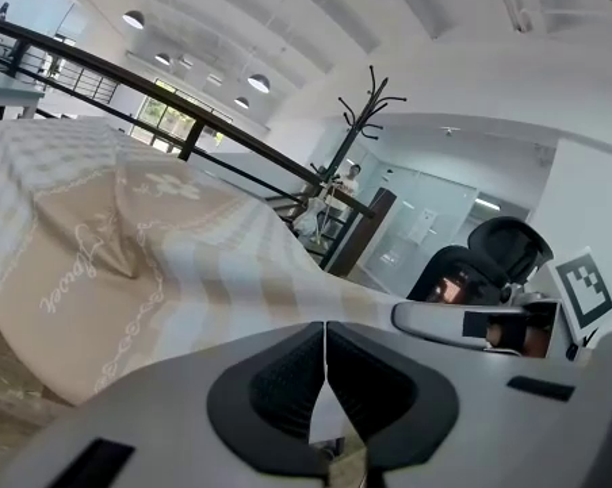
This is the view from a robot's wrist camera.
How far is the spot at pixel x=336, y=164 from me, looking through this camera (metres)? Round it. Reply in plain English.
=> Approximately 1.1 metres.
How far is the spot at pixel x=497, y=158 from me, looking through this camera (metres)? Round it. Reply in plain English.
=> Approximately 2.2 metres.
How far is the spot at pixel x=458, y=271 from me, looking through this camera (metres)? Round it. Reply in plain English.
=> Approximately 0.5 metres.
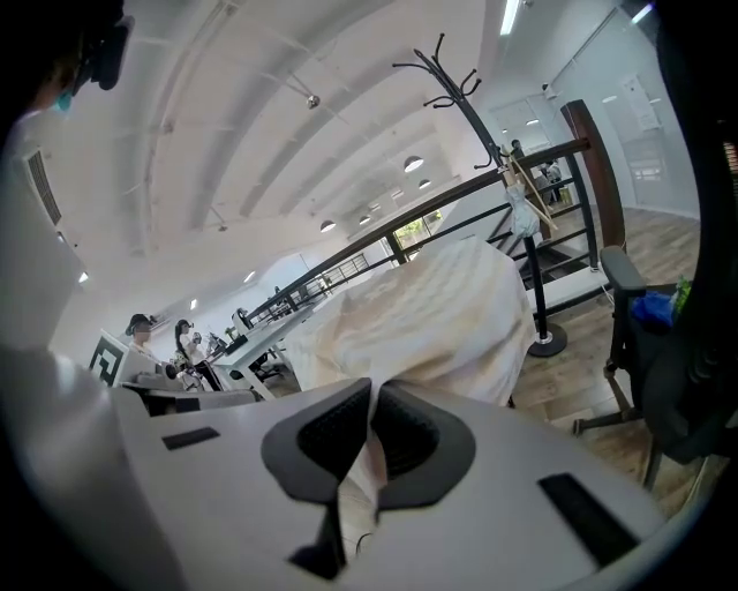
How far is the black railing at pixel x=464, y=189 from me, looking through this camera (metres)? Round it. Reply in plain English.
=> Approximately 0.9 metres.
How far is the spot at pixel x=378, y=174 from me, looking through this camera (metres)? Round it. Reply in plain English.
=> Approximately 5.1 metres.
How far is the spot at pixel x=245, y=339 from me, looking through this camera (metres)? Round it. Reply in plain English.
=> Approximately 1.5 metres.
